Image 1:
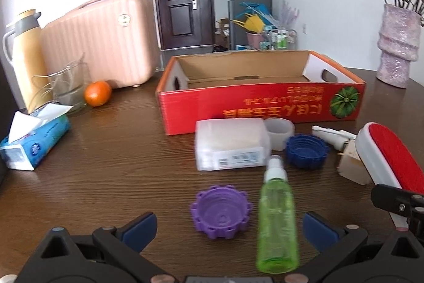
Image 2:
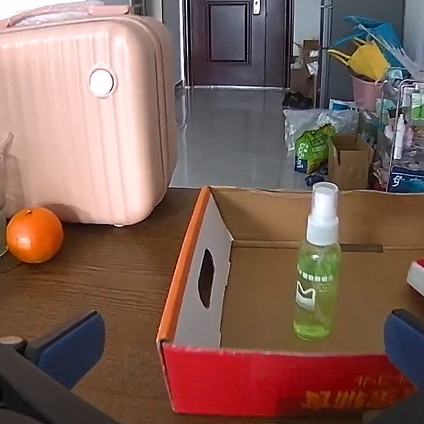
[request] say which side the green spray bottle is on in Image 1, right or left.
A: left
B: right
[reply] B
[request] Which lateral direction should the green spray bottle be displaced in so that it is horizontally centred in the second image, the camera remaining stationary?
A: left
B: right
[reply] A
